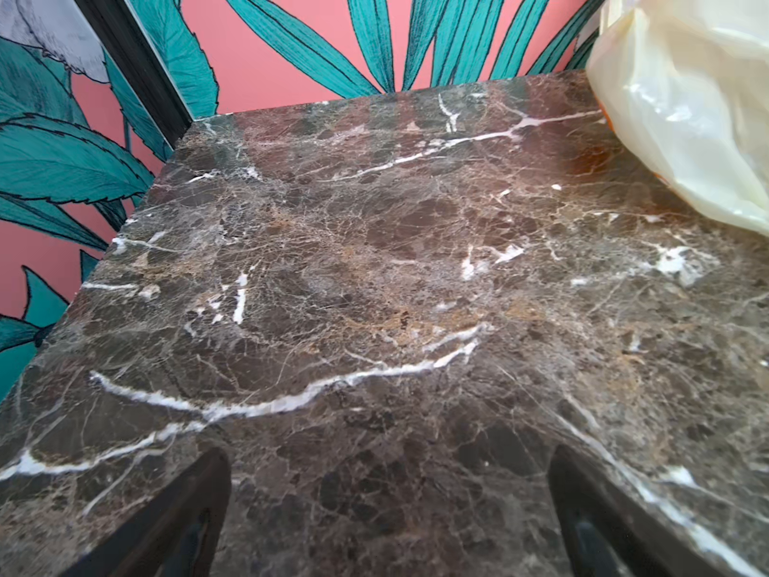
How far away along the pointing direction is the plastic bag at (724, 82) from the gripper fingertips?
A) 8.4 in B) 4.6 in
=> B
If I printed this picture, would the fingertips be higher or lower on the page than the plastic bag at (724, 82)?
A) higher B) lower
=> B
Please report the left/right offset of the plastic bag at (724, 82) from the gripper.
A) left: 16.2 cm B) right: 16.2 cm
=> B
